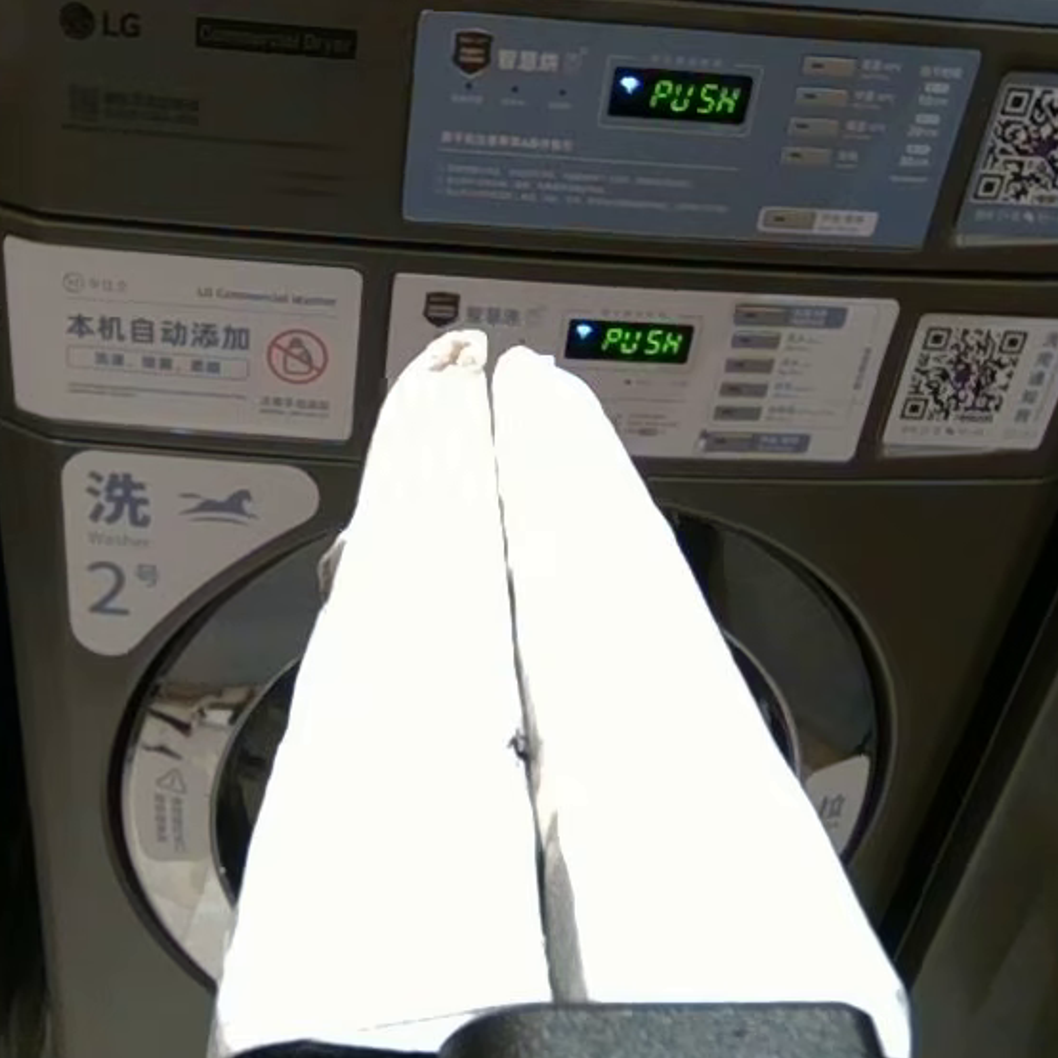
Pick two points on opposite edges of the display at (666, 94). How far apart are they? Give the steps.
Actual size ≈ 6.8 cm
Edges: (610, 91), (750, 100)
Size in pixels = sqrt((750 - 610)^2 + (100 - 91)^2) = 140 px
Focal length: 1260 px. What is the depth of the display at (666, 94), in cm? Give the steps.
Distance = focal length * actual size / size in pixels = 1260 * 6.8 / 140 = 61.2 cm
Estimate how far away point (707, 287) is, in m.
0.651
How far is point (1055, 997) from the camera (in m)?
0.959
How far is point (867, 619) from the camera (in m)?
0.790
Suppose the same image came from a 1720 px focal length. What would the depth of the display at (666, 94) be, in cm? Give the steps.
Distance = focal length * actual size / size in pixels = 1720 * 6.8 / 140 = 83.5 cm
